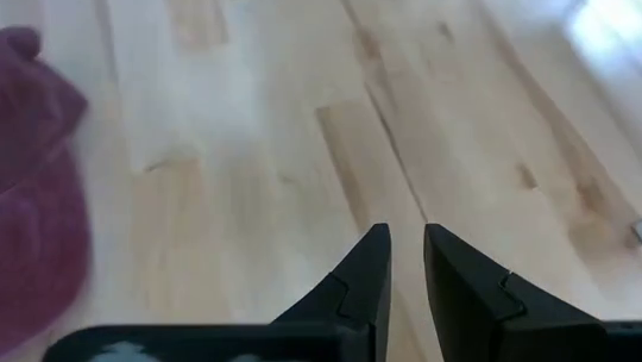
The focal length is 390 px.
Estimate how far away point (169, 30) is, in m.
0.308
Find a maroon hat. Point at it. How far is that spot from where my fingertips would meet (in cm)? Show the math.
Where the fingertips would meet: at (415, 245), depth: about 10.9 cm
Maroon hat: at (43, 211), depth: about 22.4 cm
Ahead = object depth - fingertip depth = 22.4 - 10.9 = 11.5 cm
Right of the fingertips: about -20.6 cm
Down from the fingertips: about 0.0 cm
Total distance = sqrt(ahead^2 + right^2 + down^2) = sqrt(11.5^2 + (-20.6)^2 + 0.0^2) = 23.6 cm
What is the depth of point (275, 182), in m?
0.262
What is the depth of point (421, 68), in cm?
31.0
